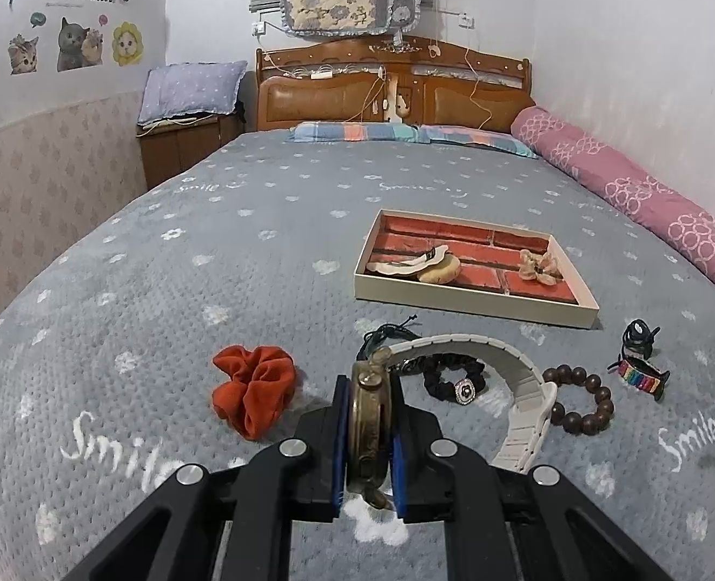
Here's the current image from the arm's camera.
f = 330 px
**Question:** Can you tell how far the spot at (x=239, y=455) is from the camera in centimeters? Number only.
**Answer:** 22.2

**Question:** Is the separation between the spot at (x=278, y=167) and the camera under 70cm?
**Answer:** No

**Question:** Camera distance of the spot at (x=262, y=340) in centimeters? Number only.
**Answer:** 34.9

**Question:** Estimate the camera's range to the spot at (x=264, y=510). Answer in centimeters. Number only.
**Answer:** 5.2

**Question:** In this picture, how far from the camera is the spot at (x=555, y=183) in centimeters? Number only.
**Answer:** 107.4

**Question:** I need to know which is nearer the camera, the spot at (x=491, y=392) or the spot at (x=316, y=325).
**Answer:** spot at (x=491, y=392)

**Question:** Based on this photo, what's the distance between the spot at (x=262, y=340) and the spot at (x=264, y=510) in centimeters? Number only.
**Answer:** 30.9

**Question:** In the actual world, the spot at (x=278, y=167) is how far from the spot at (x=491, y=392) in centimeters? Number only.
**Answer:** 96.2

